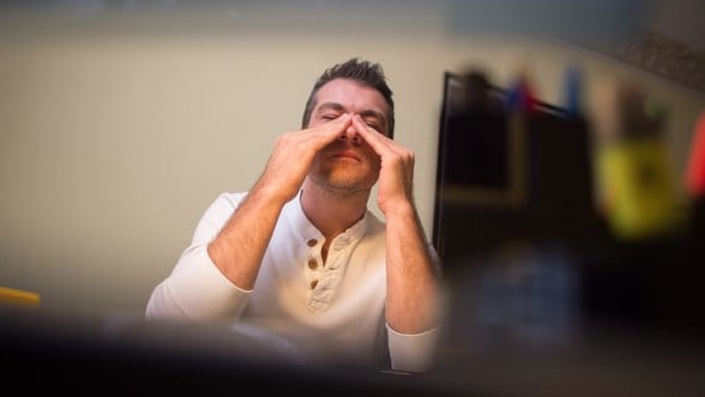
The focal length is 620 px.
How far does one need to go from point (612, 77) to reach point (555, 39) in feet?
0.24

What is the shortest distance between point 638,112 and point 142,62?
22.0 inches

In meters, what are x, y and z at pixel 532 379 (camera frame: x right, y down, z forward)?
(0.17, 0.17, 0.60)

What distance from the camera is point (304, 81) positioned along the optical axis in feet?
2.24

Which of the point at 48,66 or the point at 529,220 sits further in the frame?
the point at 48,66

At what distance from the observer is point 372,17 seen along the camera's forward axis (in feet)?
2.28

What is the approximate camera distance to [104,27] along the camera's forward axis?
76 cm

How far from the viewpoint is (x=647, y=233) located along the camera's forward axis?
0.60 m

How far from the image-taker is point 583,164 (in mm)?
610

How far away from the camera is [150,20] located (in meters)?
0.75

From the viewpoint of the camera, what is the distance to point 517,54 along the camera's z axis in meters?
0.65

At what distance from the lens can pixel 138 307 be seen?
68 cm

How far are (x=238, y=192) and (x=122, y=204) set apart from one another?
15cm

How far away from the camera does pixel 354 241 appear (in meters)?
0.66

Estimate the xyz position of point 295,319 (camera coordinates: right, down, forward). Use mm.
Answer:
(-59, 126, 649)

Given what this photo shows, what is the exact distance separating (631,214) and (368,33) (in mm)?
334

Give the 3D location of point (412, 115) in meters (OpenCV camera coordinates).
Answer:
(0.06, -0.09, 0.65)

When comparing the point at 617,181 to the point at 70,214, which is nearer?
the point at 617,181

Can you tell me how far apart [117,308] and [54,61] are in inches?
12.7

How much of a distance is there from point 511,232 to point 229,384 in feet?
1.06

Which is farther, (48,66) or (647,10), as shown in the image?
(48,66)
